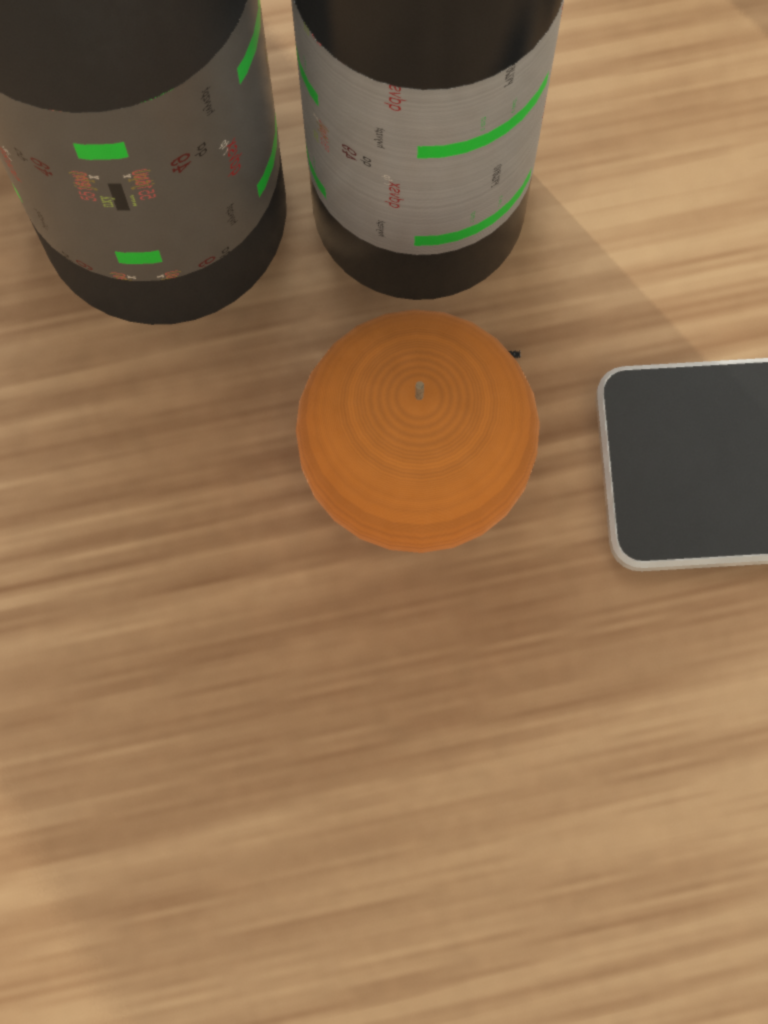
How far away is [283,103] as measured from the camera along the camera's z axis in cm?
62.3

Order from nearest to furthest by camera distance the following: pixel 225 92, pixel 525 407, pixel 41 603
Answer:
pixel 225 92
pixel 525 407
pixel 41 603

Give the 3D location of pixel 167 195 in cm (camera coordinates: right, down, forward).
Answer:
(-6.4, -9.3, 50.7)

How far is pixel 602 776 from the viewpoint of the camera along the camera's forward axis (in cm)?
56.2

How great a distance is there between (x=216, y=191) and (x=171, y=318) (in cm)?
8.4

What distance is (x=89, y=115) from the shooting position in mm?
454

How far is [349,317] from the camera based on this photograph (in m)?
0.602

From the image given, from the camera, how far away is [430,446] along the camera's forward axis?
0.518 meters

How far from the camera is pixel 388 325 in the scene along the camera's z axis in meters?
0.536

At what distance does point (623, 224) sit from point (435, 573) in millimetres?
144

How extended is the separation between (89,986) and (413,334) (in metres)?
0.229

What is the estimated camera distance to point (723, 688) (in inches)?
22.40

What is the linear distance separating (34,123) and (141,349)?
0.145 meters

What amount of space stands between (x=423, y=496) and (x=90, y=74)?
0.532ft

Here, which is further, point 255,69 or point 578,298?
point 578,298

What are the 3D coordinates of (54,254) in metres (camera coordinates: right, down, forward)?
(-0.110, -0.086, 0.575)

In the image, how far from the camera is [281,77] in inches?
24.65

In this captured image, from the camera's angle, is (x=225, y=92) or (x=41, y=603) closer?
(x=225, y=92)

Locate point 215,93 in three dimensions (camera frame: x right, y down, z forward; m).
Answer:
(-0.046, -0.115, 0.472)

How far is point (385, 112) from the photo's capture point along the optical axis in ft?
1.558

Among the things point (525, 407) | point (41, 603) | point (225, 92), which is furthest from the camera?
point (41, 603)

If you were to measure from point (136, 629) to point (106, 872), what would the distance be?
0.080 m
